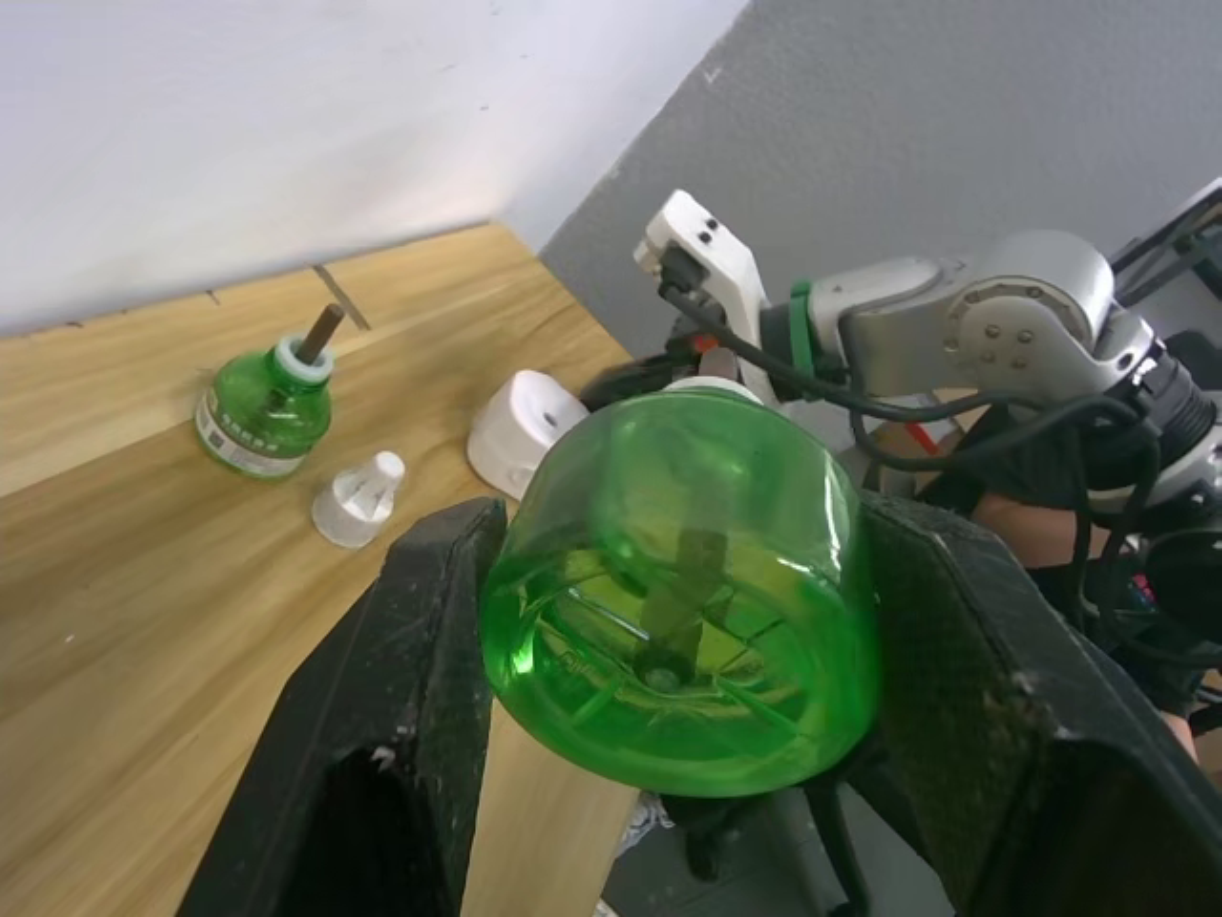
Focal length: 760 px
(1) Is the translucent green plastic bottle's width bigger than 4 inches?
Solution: no
